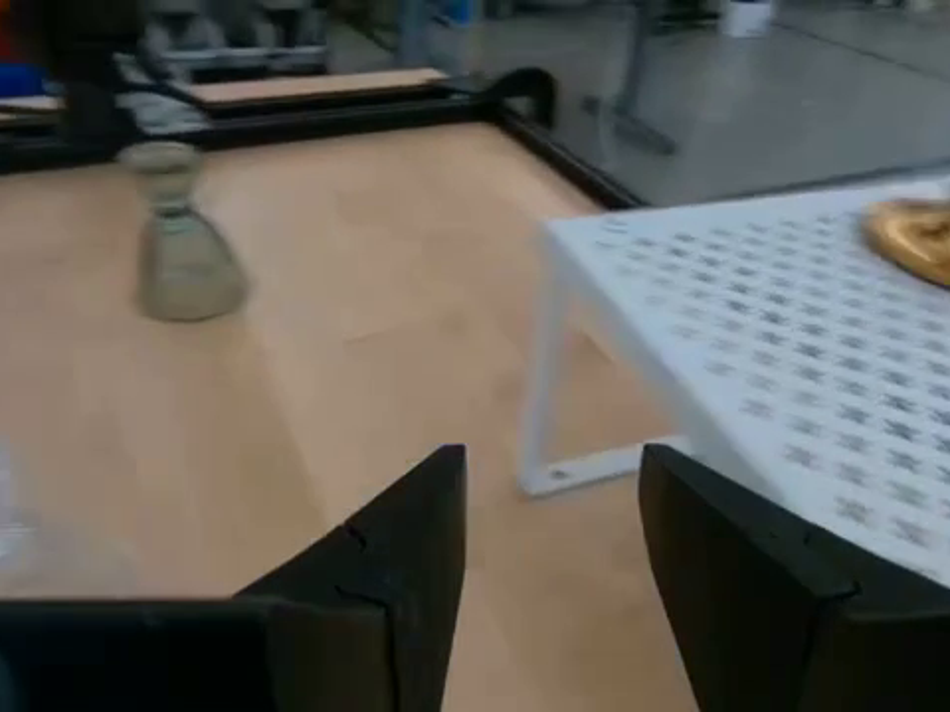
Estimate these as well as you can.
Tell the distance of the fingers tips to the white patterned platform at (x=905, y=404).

11.3 cm

